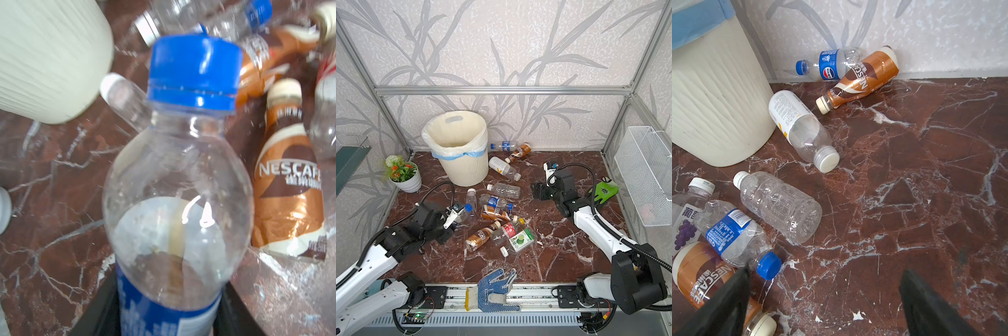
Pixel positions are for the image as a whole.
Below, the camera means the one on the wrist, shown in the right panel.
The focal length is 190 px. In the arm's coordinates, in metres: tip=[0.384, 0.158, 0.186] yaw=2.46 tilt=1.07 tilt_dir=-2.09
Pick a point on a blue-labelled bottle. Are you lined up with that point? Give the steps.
Blue-labelled bottle: pixel (831, 65)
Going straight down, the gripper lands at: (861, 291)
Error right in the image ≈ -0.011 m
Error up in the image ≈ 0.389 m
Image right, in the arm's axes = (cos(yaw), sin(yaw)) = (cos(2.46), sin(2.46)) = (-0.777, 0.630)
Image up, in the arm's axes = (-sin(yaw), cos(yaw)) = (-0.630, -0.777)
Move = error right × image right + error up × image up = -0.011 × (-0.777, 0.630) + 0.389 × (-0.630, -0.777) = (-0.237, -0.309) m
Goal = tip + move = (0.384, 0.158) + (-0.237, -0.309) = (0.147, -0.151) m
Length of the move = √((-0.237)² + (-0.309)²) = 0.389 m
Lined up (within 0.02 m)? 0.389 ≥ 0.02, so no
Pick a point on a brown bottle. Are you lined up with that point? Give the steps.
Brown bottle: pixel (863, 78)
Going straight down, the gripper lands at: (861, 291)
Error right in the image ≈ 0.048 m
Error up in the image ≈ 0.312 m
Image right, in the arm's axes = (cos(yaw), sin(yaw)) = (cos(2.46), sin(2.46)) = (-0.777, 0.630)
Image up, in the arm's axes = (-sin(yaw), cos(yaw)) = (-0.630, -0.777)
Move = error right × image right + error up × image up = 0.048 × (-0.777, 0.630) + 0.312 × (-0.630, -0.777) = (-0.234, -0.212) m
Goal = tip + move = (0.384, 0.158) + (-0.234, -0.212) = (0.150, -0.054) m
Length of the move = √((-0.234)² + (-0.212)²) = 0.316 m
Lined up (within 0.02 m)? 0.316 ≥ 0.02, so no
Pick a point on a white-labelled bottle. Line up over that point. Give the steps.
White-labelled bottle: pixel (799, 128)
Going straight down, the gripper lands at: (861, 291)
Error right in the image ≈ -0.071 m
Error up in the image ≈ 0.221 m
Image right, in the arm's axes = (cos(yaw), sin(yaw)) = (cos(2.46), sin(2.46)) = (-0.777, 0.630)
Image up, in the arm's axes = (-sin(yaw), cos(yaw)) = (-0.630, -0.777)
Move = error right × image right + error up × image up = -0.071 × (-0.777, 0.630) + 0.221 × (-0.630, -0.777) = (-0.084, -0.216) m
Goal = tip + move = (0.384, 0.158) + (-0.084, -0.216) = (0.300, -0.058) m
Length of the move = √((-0.084)² + (-0.216)²) = 0.232 m
Lined up before moving (within 0.02 m)? 0.232 ≥ 0.02, so no
